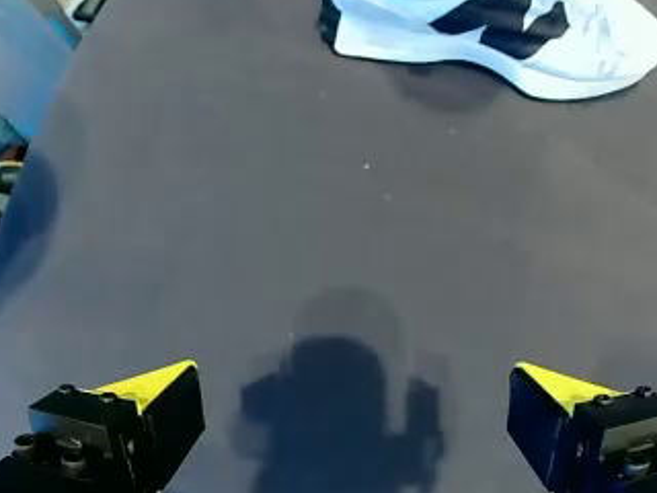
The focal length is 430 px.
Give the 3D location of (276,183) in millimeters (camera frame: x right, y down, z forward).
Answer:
(-37, -43, 298)

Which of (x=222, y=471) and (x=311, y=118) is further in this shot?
(x=311, y=118)

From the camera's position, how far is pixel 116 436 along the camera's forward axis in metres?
0.069

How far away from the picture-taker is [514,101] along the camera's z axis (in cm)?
29.8

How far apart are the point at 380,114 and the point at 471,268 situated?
12.8cm

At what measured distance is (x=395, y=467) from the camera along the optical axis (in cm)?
25.8

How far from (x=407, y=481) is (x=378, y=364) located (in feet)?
0.279

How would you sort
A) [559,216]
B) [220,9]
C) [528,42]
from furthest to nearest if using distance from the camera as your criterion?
[220,9]
[559,216]
[528,42]

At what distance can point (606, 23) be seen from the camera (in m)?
0.237

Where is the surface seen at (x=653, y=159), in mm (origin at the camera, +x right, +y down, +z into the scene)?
(272, -68, 281)

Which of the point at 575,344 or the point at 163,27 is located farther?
the point at 163,27

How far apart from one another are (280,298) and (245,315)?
2.6 cm

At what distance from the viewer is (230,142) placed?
0.307 m

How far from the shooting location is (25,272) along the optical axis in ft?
0.981

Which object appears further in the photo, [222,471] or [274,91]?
[274,91]

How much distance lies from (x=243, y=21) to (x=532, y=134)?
255 mm

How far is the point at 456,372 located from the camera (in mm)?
267

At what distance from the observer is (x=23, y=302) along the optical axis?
0.294m

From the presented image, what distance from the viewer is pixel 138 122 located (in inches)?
12.43

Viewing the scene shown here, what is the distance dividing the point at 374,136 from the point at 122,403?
0.259 metres

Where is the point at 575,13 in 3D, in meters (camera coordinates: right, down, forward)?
(0.170, -0.159, 0.231)

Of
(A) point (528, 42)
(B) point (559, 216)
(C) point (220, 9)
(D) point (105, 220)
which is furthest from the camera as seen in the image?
(C) point (220, 9)

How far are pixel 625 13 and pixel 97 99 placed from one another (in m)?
0.445
